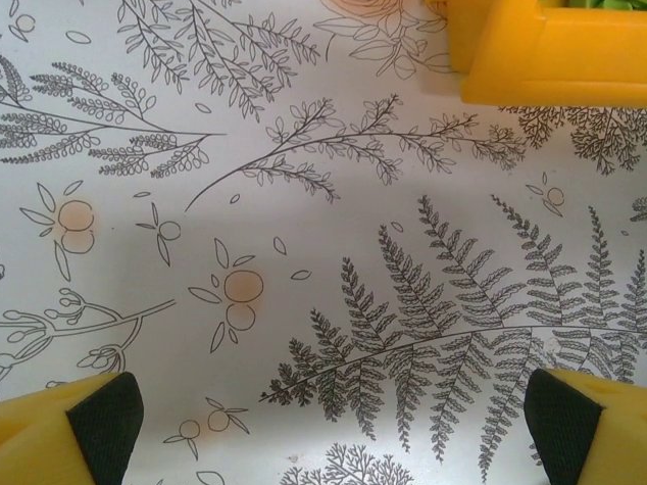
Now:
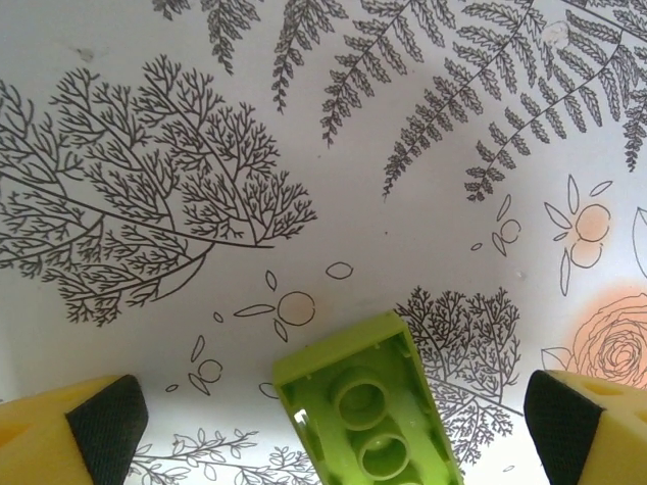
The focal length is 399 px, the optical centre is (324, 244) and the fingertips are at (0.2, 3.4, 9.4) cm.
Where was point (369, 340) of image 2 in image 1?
out of view
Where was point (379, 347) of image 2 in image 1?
out of view
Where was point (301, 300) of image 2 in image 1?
out of view
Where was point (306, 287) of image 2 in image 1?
out of view
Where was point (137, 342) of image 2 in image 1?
out of view
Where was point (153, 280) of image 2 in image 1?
out of view
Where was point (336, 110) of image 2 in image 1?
[439, 439]
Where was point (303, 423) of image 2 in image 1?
out of view
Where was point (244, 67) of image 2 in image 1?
[381, 433]
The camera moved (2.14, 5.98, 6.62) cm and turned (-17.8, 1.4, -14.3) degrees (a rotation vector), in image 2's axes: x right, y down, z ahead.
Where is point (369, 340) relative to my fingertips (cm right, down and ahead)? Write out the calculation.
In image 1: out of view, so can't triangulate
Estimated depth: about 9.0 cm
Right of the camera = (x - centre x) * depth / focal length = (369 - 324) * 9.0 / 399 = 1.0 cm
Down from the camera = (y - centre y) * depth / focal length = (340 - 244) * 9.0 / 399 = 2.2 cm
From the fingertips = (right, down, depth) - fingertips = (1.0, 2.2, 9.0) - (0.2, 3.4, 9.4) = (0.8, -1.2, -0.4) cm
Between the fingers? maybe
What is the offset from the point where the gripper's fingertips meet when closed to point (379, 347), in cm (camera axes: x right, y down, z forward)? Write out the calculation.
In image 1: out of view, so can't triangulate
Estimated depth: about 9.3 cm
Right of the camera = (x - centre x) * depth / focal length = (379 - 324) * 9.3 / 399 = 1.3 cm
Down from the camera = (y - centre y) * depth / focal length = (347 - 244) * 9.3 / 399 = 2.4 cm
From the fingertips = (right, down, depth) - fingertips = (1.3, 2.4, 9.3) - (0.2, 3.4, 9.4) = (1.1, -1.0, -0.1) cm
Between the fingers? yes
